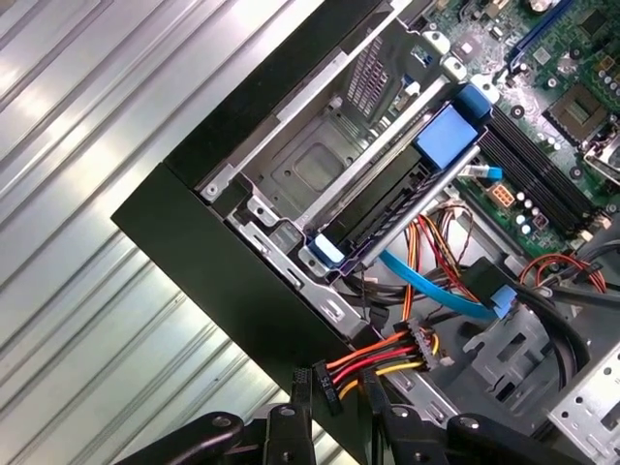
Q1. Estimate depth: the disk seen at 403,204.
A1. The camera is 19.9 cm from the disk seen at 403,204.

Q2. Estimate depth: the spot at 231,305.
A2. The camera is 17.4 cm from the spot at 231,305.

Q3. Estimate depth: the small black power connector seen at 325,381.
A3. The camera is 15.8 cm from the small black power connector seen at 325,381.

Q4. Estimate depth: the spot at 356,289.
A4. The camera is 28.6 cm from the spot at 356,289.

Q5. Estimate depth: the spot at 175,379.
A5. The camera is 34.7 cm from the spot at 175,379.

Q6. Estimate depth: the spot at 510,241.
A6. The camera is 34.1 cm from the spot at 510,241.

